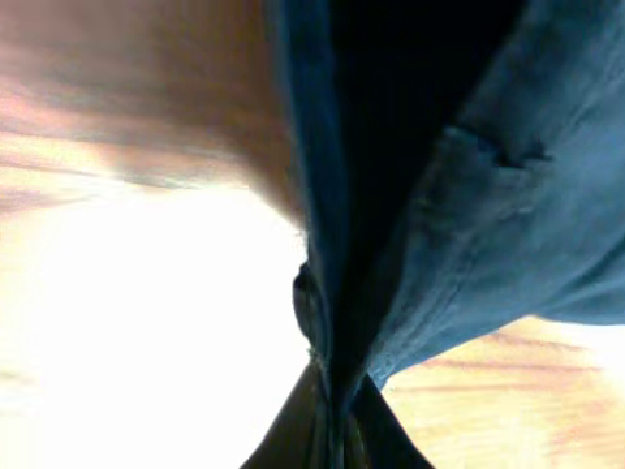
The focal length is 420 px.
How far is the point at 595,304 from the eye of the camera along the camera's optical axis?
18.9 centimetres

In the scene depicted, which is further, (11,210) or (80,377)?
(80,377)

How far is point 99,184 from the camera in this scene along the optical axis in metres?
0.13

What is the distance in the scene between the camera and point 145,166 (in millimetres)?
131

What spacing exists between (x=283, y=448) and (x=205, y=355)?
106mm

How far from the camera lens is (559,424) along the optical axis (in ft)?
0.71

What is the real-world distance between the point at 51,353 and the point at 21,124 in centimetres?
7.5

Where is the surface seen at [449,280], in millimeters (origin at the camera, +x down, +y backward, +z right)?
(19, -167, 55)

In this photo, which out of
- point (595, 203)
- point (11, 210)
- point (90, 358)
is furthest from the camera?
point (595, 203)

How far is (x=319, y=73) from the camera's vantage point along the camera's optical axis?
0.442 ft

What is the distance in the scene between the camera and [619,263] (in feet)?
0.60

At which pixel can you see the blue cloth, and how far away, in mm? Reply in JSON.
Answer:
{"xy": [567, 196], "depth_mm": 169}

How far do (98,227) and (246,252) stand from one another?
47 millimetres

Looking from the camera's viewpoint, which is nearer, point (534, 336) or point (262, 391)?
point (262, 391)

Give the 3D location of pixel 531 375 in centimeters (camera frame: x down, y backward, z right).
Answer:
(6.9, -19.8, 10.7)

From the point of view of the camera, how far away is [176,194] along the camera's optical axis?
0.446 ft

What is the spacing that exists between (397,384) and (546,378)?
0.264ft

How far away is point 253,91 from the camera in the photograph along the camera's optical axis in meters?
0.13
